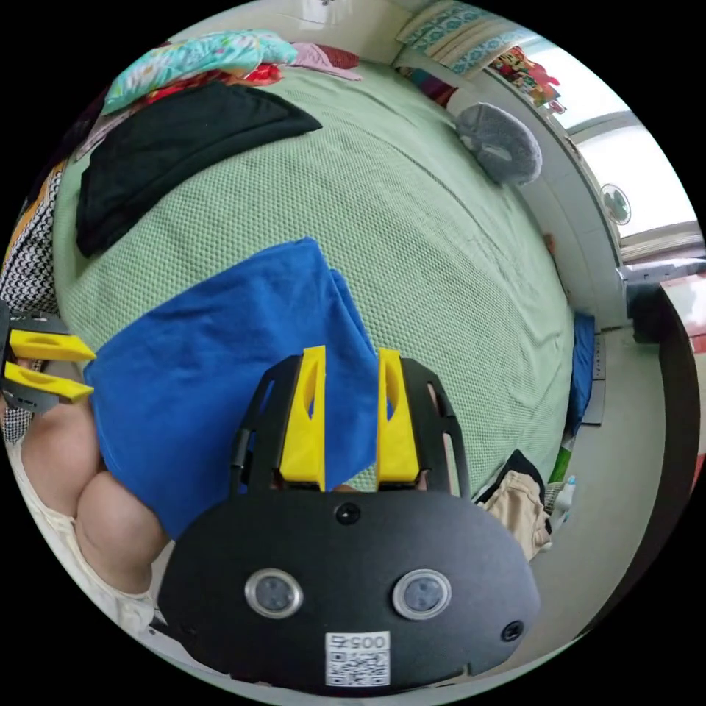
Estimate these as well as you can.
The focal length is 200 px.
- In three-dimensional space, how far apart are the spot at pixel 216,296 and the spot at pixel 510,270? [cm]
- 61.0 cm
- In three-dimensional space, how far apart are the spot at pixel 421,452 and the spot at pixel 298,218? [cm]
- 25.9 cm
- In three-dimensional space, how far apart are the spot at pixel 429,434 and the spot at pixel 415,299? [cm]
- 22.1 cm
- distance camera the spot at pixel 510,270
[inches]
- 16.3 in
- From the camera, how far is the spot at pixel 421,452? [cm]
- 6.6 cm
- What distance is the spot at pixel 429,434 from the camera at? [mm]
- 72 mm
